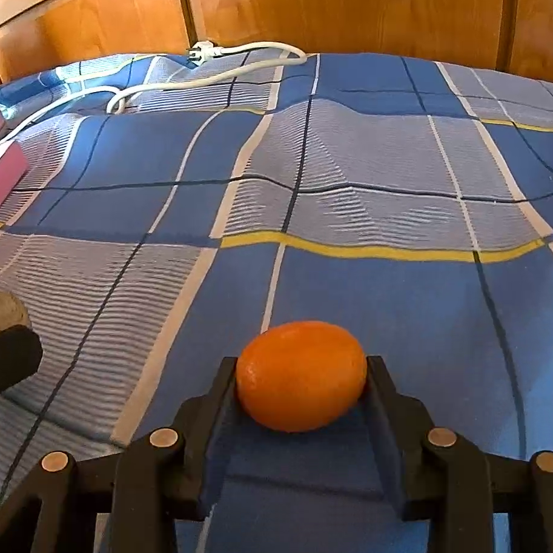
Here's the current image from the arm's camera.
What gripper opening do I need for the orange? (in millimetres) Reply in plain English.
The true width of the orange is 38 millimeters.
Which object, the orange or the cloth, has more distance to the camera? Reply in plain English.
Between the orange and the cloth, the one lying at greater depth is the cloth.
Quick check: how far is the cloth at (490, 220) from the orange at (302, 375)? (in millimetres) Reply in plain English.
The direct distance between the cloth and the orange works out to 141 millimeters.
